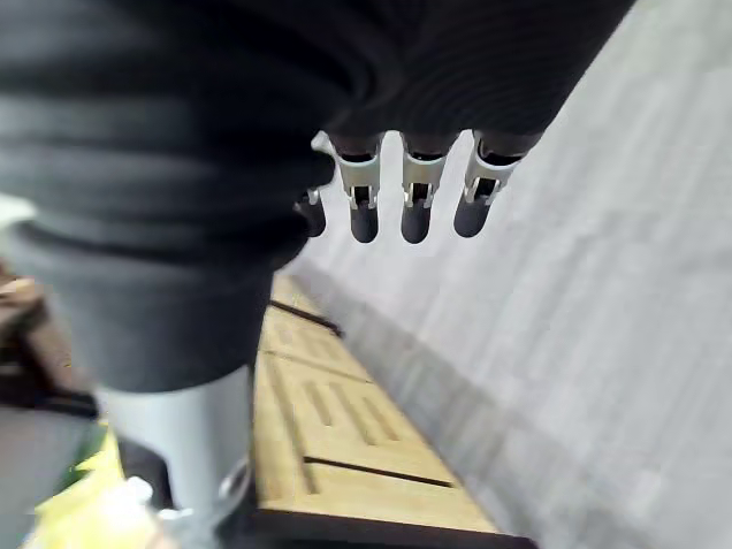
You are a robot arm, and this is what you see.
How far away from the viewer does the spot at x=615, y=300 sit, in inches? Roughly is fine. I'd say 28 in.
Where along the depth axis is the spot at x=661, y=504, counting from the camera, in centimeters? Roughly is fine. Looks like 53 cm.
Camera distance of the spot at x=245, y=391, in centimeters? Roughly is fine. About 8 cm from the camera.
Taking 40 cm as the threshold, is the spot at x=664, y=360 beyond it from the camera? Yes.
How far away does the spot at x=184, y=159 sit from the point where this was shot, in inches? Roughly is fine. It's roughly 2 in from the lens.
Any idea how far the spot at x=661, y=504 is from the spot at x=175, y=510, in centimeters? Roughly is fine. About 74 cm, straight-line.
